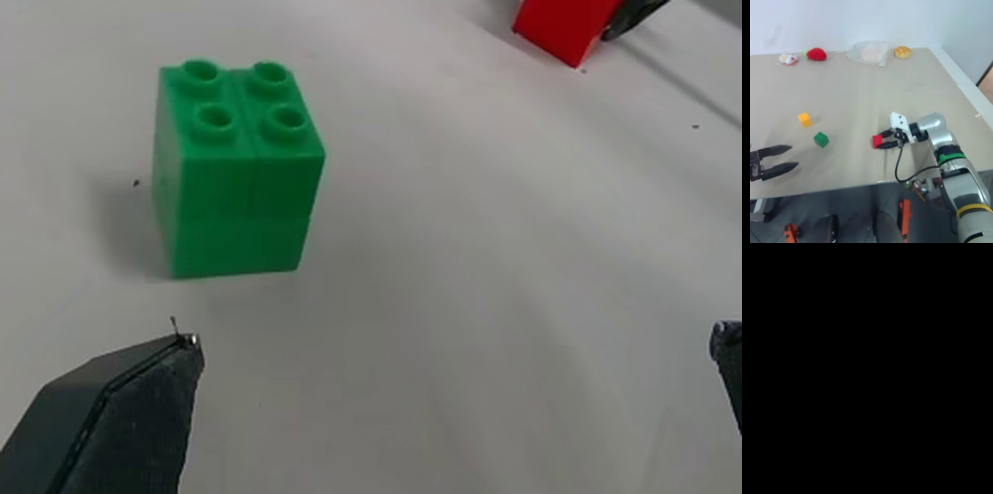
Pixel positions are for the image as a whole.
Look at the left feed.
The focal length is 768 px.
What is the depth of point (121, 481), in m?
0.074
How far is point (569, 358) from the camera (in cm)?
19.4
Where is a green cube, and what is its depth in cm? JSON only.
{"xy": [238, 169], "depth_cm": 15.8}
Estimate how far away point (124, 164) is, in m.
0.196
